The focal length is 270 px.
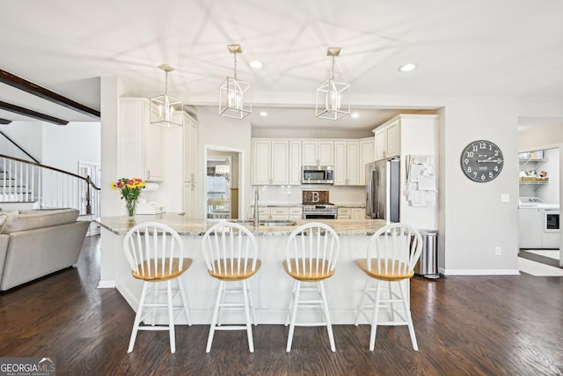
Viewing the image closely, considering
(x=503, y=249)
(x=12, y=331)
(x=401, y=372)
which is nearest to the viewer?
(x=401, y=372)

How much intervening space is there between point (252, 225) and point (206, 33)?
176 cm

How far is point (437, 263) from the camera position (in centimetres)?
376

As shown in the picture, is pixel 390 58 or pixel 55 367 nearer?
pixel 55 367

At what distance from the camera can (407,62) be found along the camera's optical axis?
2.83m

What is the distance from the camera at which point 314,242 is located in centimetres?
245

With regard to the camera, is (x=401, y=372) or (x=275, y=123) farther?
(x=275, y=123)

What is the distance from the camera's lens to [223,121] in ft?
16.9

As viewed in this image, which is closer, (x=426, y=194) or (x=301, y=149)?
(x=426, y=194)

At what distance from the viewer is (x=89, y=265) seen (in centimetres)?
420

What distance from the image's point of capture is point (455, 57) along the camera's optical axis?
273 cm

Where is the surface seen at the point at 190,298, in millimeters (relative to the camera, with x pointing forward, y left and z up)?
(2480, 832, -1013)

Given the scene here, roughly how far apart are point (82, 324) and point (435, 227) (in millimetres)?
4422

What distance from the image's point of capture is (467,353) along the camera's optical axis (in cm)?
203

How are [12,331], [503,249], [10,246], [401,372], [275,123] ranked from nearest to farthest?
[401,372] < [12,331] < [10,246] < [503,249] < [275,123]

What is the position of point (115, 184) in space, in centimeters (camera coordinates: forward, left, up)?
(311, 190, 4)

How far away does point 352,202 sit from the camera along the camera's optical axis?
6.27 m

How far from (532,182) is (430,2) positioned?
6.18 metres

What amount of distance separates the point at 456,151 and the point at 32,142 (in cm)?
888

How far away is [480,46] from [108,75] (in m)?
3.94

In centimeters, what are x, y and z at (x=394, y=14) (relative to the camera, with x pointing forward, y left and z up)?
(203, -84, 129)

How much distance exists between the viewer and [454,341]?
219cm

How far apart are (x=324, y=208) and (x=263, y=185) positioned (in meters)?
1.43
